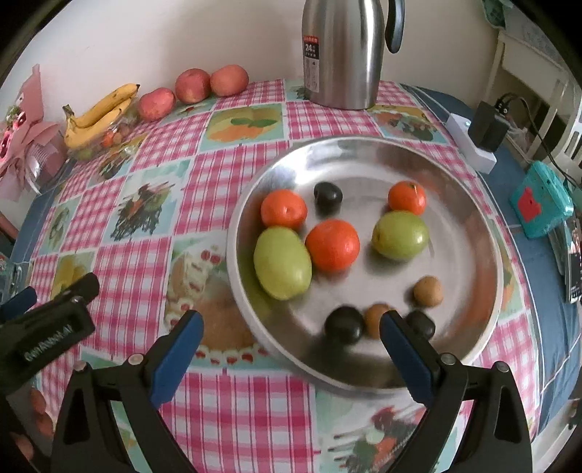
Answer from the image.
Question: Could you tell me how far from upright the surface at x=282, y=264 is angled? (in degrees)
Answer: 75

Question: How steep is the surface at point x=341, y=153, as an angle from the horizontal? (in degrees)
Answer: 56

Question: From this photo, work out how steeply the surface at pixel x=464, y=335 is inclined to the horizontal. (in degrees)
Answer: 63

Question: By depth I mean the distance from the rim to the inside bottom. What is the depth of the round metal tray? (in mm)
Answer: 33

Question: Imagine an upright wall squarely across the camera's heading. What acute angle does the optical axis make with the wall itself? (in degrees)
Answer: 30

